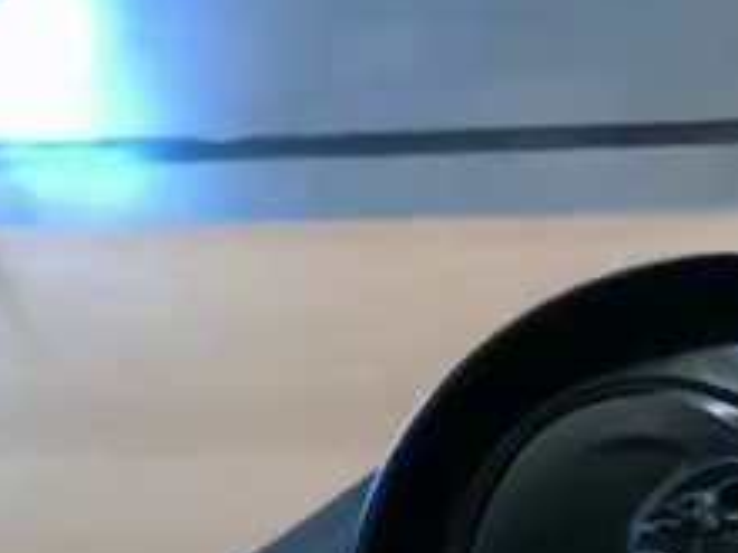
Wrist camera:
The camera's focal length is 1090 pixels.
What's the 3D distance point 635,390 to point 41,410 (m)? around 0.34 m
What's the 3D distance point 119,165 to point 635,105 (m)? around 1.05 m
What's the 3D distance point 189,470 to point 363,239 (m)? around 0.11 m
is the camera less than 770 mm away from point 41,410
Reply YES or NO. YES
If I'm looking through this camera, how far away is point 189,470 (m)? around 0.36 m
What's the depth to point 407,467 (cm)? around 9 cm
